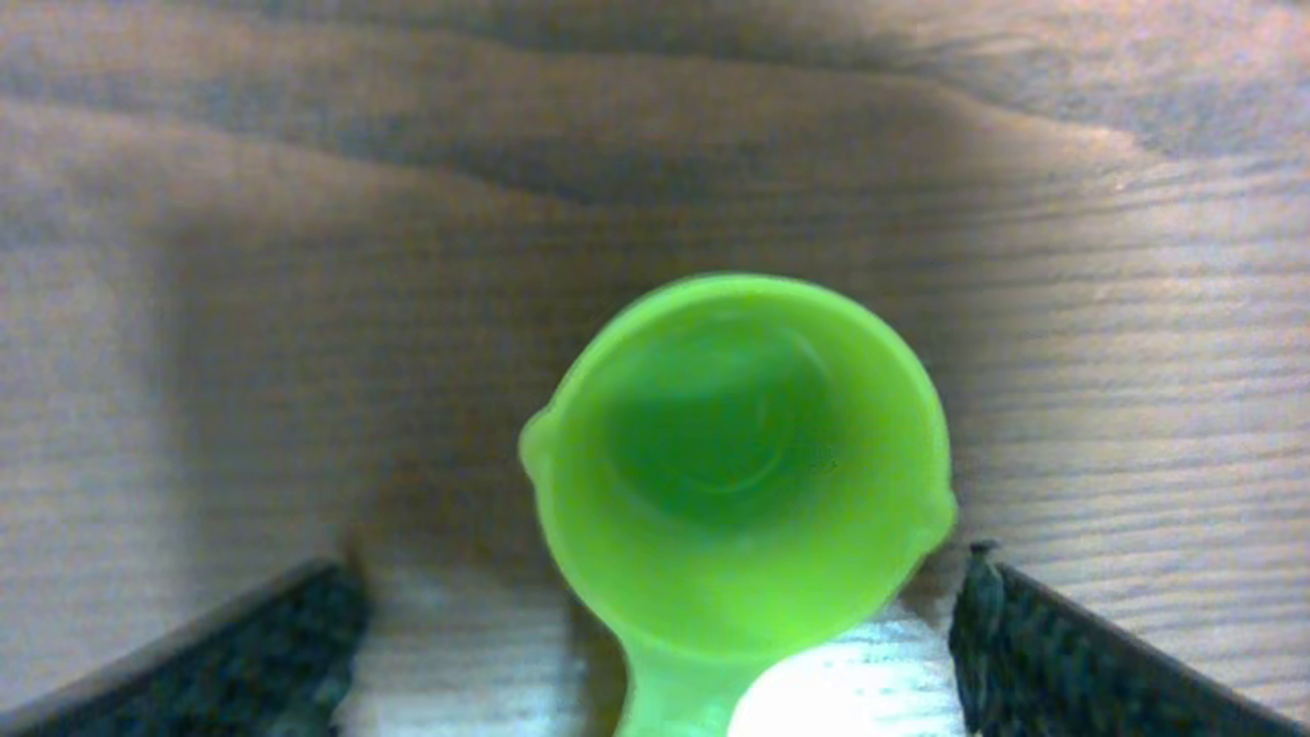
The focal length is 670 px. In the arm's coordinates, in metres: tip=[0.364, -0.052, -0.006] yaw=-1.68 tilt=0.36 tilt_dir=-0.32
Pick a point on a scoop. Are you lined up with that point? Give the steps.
Scoop: at (733, 449)
Going straight down, the gripper lands at: (653, 604)
Offset right in the picture ~ 0.011 m
Offset up in the picture ~ 0.022 m
Picture right, in the arm's axes = (cos(yaw), sin(yaw)) = (cos(-1.68), sin(-1.68)) = (-0.109, -0.994)
Picture up, in the arm's axes = (-sin(yaw), cos(yaw)) = (0.994, -0.109)
Move = offset right * picture right + offset up * picture up = 0.011 * (-0.109, -0.994) + 0.022 * (0.994, -0.109) = (0.021, -0.013) m
Goal = tip + move = (0.364, -0.052) + (0.021, -0.013) = (0.385, -0.065) m
Distance to move = sqrt(0.021**2 + (-0.013)**2) = 0.025 m
Lined up (within 0.02 m)? 0.025 >= 0.02, so no
